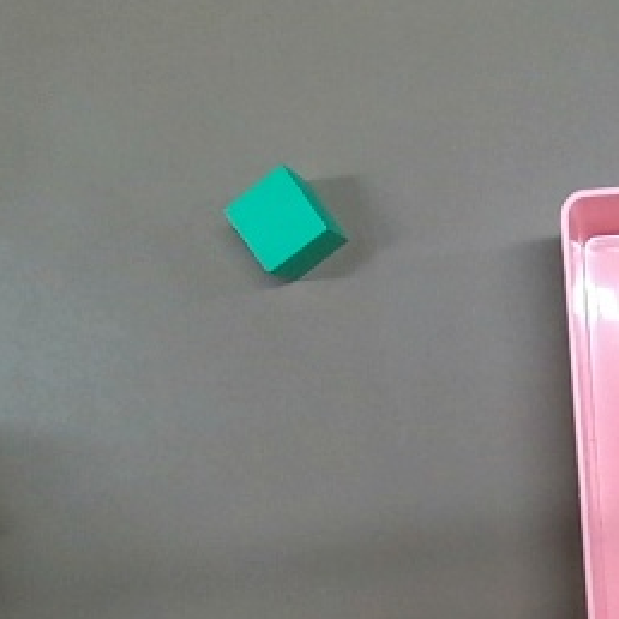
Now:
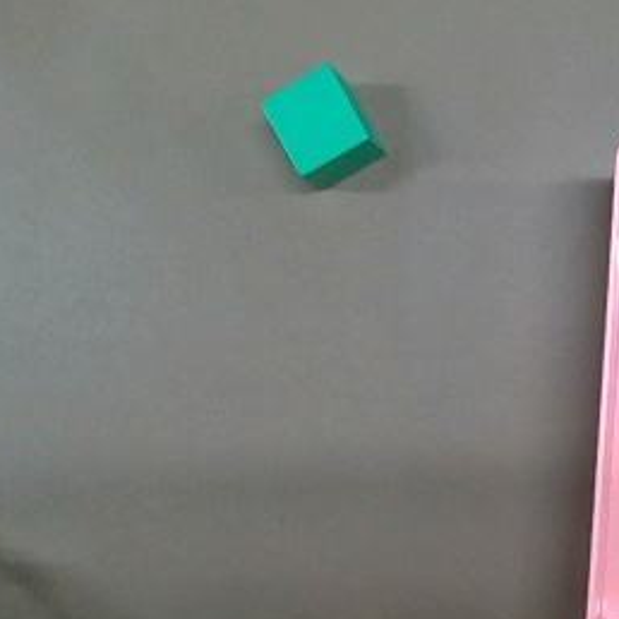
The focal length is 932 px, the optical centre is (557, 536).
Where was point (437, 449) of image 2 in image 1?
[430, 514]
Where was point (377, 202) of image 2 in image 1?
[344, 286]
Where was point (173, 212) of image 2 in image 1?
[153, 320]
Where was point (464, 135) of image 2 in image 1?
[418, 213]
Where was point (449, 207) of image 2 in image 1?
[413, 282]
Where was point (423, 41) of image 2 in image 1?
[369, 132]
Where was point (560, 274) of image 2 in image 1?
[526, 332]
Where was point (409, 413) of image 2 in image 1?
[398, 483]
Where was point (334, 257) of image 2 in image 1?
[310, 343]
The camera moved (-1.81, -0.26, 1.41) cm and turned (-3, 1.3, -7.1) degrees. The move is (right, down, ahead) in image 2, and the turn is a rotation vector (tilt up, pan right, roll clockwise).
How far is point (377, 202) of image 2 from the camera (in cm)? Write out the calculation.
In image 1: (344, 286)
Lens distortion: small
Corrected for the turn = (344, 286) rotated by (3, -1.3, 7.1) degrees = (354, 205)
Disparity in x = 354 − 377 = -23 px
Pixels from centre = 354 − 557 = -203 px
Depth = (focal length × move right − pixels from centre × move ahead) / disparity = (932 × (-1.81) − (-203) × 1.41) / (-23) = (-1686.92 − (-286.23)) / (-23) = -1400.69 / (-23) = 60.9 cm
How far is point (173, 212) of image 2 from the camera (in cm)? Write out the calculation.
In image 1: (153, 320)
Lens distortion: small
Corrected for the turn = (153, 320) rotated by (3, -1.3, 7.1) degrees = (155, 214)
Disparity in x = 155 − 173 = -18 px
Pixels from centre = 155 − 557 = -402 px
Depth = (focal length × move right − pixels from centre × move ahead) / disparity = (932 × (-1.81) − (-402) × 1.41) / (-18) = (-1686.92 − (-566.82)) / (-18) = -1120.1 / (-18) = 62.2 cm
